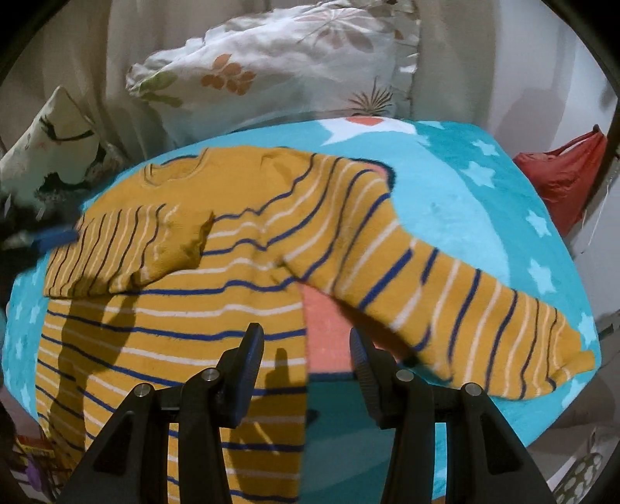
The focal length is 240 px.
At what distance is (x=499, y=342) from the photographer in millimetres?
133

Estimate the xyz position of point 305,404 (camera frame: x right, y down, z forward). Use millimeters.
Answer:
(-1, 91, 138)

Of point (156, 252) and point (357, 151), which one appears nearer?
point (156, 252)

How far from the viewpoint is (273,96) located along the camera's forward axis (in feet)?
0.961

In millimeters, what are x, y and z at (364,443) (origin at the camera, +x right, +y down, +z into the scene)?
(39, 118, 124)

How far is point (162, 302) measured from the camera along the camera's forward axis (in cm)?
18.3

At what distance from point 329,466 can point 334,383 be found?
6.2 centimetres

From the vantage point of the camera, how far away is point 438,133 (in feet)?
1.004

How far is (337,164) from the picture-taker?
22.4 cm

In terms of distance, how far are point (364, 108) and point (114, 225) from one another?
428 millimetres

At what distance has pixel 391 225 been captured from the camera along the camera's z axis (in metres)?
0.148

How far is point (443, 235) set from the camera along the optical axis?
0.656 feet

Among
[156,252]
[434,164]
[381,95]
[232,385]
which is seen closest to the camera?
[232,385]

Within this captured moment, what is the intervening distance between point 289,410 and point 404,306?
0.099 m

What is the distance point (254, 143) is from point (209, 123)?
0.103m

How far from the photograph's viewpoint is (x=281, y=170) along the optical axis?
0.255 m

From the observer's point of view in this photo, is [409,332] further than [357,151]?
No
